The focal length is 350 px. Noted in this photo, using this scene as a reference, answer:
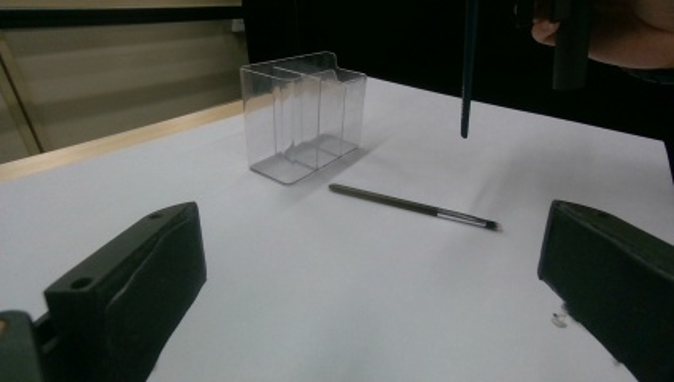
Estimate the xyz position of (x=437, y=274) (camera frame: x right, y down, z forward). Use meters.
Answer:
(0.071, 0.058, 0.238)

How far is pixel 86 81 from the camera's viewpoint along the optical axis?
1.242 meters

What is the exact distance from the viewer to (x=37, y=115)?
1171 mm

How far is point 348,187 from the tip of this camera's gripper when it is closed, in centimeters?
20.7

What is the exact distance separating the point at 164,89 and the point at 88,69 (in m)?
0.286

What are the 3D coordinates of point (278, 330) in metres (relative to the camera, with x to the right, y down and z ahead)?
(-0.032, 0.079, 0.193)

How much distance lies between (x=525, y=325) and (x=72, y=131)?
5.081 feet

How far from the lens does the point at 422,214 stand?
300 millimetres

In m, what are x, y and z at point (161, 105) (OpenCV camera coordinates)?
(-0.753, -0.366, 1.480)

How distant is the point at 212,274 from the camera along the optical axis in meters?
0.226

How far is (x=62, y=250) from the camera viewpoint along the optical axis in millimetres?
236

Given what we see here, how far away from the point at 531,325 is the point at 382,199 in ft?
0.497

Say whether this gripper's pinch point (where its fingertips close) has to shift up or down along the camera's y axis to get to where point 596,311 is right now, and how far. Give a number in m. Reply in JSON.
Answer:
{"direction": "down", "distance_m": 0.017}

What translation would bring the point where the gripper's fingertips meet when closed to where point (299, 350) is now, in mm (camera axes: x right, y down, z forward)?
(-30, 79, 71)

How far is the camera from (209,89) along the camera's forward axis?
5.353 feet

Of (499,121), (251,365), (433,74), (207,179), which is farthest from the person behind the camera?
(433,74)

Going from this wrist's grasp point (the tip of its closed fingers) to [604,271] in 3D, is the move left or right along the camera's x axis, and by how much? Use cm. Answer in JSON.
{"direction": "right", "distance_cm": 4.1}

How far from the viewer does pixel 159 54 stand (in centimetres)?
140.2

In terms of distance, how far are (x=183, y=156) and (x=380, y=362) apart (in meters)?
0.288

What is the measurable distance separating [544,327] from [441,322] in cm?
6.3

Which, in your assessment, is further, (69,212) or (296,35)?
(296,35)

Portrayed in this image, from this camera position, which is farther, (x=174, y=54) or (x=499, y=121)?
(x=174, y=54)

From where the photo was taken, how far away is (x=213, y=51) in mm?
1582

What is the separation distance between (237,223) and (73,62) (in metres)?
1.329

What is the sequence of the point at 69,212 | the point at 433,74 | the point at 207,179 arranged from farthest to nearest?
the point at 433,74, the point at 207,179, the point at 69,212

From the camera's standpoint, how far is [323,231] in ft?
0.893

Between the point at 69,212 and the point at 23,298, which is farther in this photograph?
the point at 69,212
